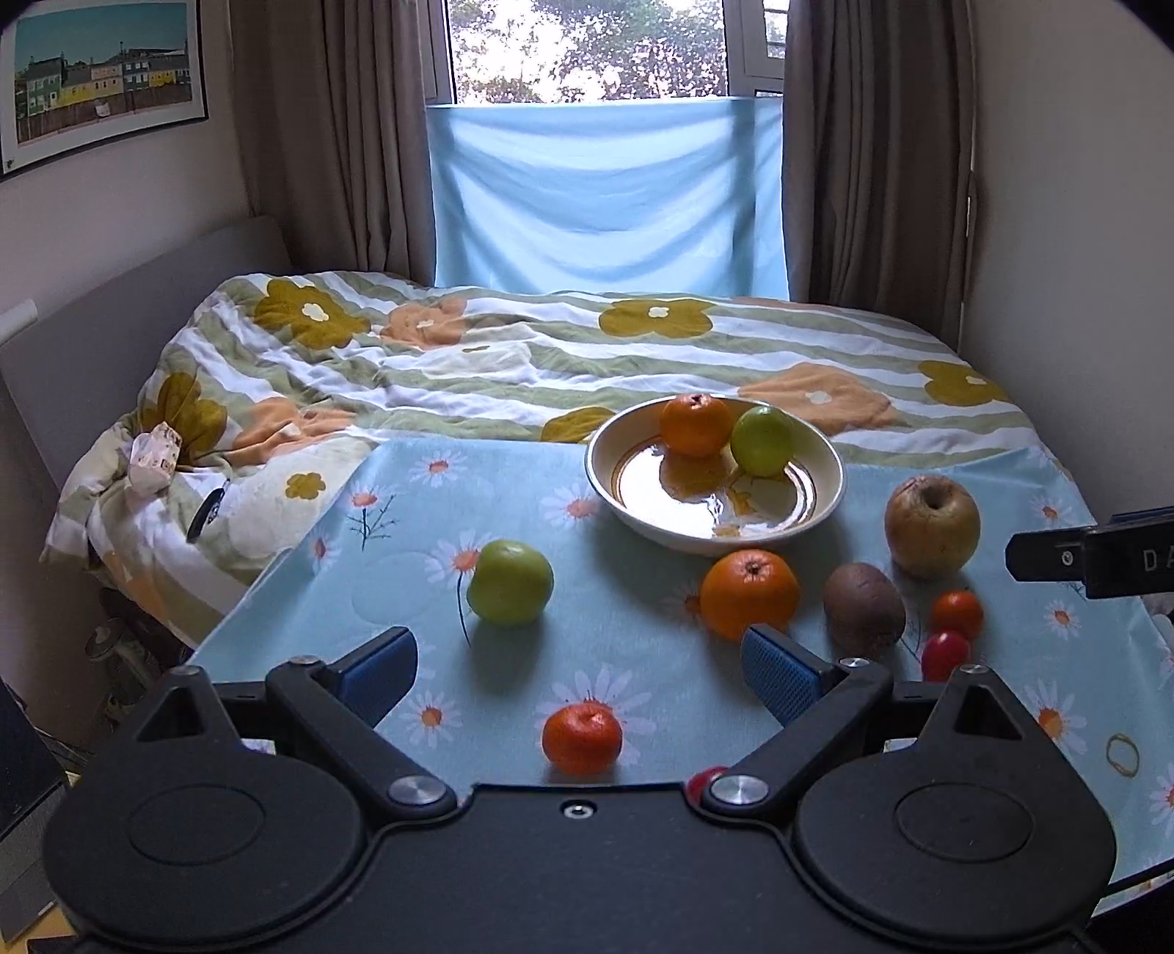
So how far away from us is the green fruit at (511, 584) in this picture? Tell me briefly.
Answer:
Roughly 31.1 centimeters.
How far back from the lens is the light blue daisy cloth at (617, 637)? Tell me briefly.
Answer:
Depth: 32.1 centimeters.
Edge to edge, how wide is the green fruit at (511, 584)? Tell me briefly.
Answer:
That'd be about 4.7 centimeters.
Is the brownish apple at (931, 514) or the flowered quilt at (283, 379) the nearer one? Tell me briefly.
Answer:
It's the brownish apple.
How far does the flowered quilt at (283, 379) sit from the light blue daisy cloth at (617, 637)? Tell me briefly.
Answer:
My estimate is 105.9 centimeters.
